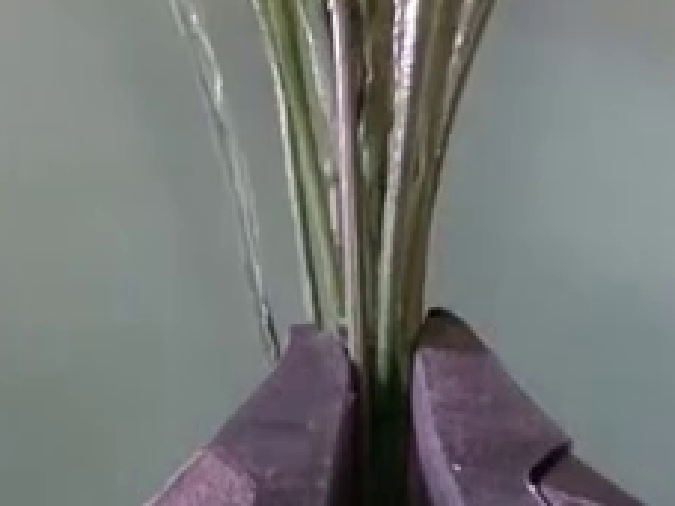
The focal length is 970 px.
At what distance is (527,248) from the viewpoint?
147mm

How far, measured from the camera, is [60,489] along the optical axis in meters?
0.148

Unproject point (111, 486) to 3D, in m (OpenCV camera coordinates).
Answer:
(-0.035, 0.036, 0.147)

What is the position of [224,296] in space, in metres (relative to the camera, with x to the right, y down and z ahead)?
(-0.018, 0.007, 0.150)

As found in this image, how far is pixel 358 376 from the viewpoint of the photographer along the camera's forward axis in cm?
9.3

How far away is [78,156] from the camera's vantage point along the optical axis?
15.5cm

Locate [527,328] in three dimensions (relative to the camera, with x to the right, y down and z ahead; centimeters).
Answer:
(2.8, 1.1, 14.5)

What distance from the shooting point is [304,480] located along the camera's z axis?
7.0 centimetres

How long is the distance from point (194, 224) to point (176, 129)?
0.053 feet

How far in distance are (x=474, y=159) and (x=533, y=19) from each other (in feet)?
0.079

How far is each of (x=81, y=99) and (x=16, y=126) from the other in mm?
12

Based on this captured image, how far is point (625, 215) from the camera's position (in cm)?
14.5

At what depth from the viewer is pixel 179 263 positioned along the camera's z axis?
152mm

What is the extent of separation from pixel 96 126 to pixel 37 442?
0.169 ft

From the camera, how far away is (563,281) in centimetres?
14.5

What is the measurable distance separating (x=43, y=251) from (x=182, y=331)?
0.088ft

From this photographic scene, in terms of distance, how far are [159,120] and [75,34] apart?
0.071 feet

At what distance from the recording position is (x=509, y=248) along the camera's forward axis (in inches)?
5.80
